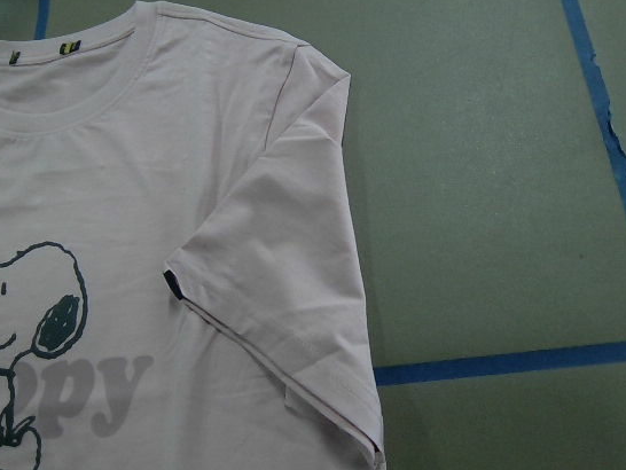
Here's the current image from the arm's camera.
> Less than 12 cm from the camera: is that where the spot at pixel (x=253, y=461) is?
no
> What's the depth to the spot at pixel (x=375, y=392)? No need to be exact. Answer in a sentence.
The spot at pixel (x=375, y=392) sits about 28 cm away.
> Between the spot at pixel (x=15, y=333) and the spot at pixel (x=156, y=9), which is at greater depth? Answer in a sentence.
The spot at pixel (x=156, y=9) lies farther out.
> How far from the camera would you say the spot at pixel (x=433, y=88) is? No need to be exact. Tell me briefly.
Estimated at 34 cm.
